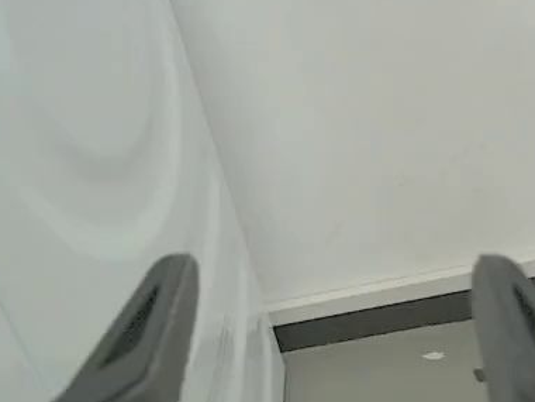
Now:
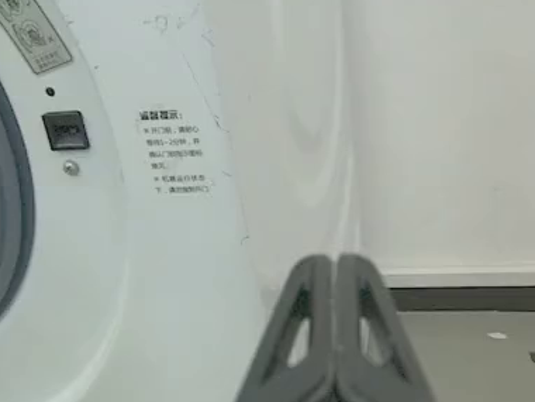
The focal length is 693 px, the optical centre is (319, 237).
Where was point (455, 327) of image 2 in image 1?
[383, 355]
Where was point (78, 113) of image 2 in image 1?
out of view
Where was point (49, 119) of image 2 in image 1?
out of view
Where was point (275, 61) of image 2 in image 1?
out of view
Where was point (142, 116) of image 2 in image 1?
out of view
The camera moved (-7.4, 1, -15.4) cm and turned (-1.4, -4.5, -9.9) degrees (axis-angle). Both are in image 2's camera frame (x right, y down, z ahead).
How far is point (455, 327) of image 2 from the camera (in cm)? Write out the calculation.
In image 1: (383, 355)
Lens distortion: small
With the camera's turn undone = (383, 355) rotated by (1.4, 4.5, 9.9) degrees = (418, 353)
Shift in x = 418 − 455 = -37 px
Pixels from centre = 418 − 319 = 99 px
Depth = (focal length × move right − pixels from centre × move ahead) ÷ shift = (693 × (-7.4) − 99 × (-15.4)) ÷ (-37) = (-5128.2 − (-1524.6)) ÷ (-37) = -3603.6 ÷ (-37) = 97.4 cm
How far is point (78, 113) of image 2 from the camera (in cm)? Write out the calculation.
In image 1: out of view, so can't triangulate
Depth ≈ 37.9 cm
